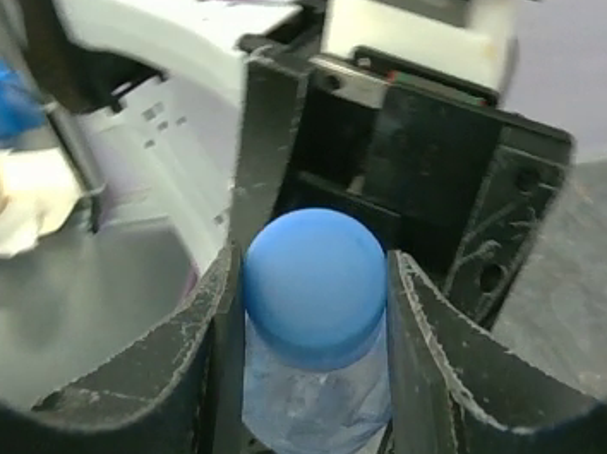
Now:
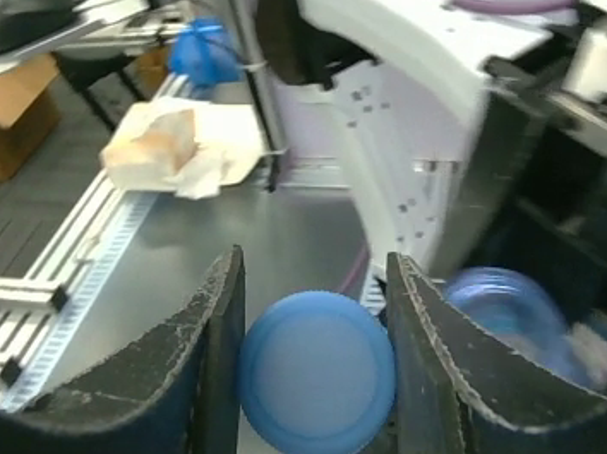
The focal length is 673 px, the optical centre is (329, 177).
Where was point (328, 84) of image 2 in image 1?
[116, 107]
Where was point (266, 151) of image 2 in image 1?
[82, 193]
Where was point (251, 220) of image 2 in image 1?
[78, 266]
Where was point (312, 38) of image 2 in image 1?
[91, 62]
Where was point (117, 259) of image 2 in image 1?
out of view
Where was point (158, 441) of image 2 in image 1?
on the gripper
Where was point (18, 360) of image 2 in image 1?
out of view
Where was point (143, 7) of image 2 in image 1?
out of view
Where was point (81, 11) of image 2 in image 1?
out of view
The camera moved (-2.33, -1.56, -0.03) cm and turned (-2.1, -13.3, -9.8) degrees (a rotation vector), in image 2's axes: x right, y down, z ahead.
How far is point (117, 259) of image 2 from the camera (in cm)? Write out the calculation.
Match in image 1: out of view, so can't triangulate
Depth: about 88.9 cm
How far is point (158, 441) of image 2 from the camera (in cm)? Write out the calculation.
Match in image 1: it moves with the camera, so can't triangulate
Depth: about 6.7 cm
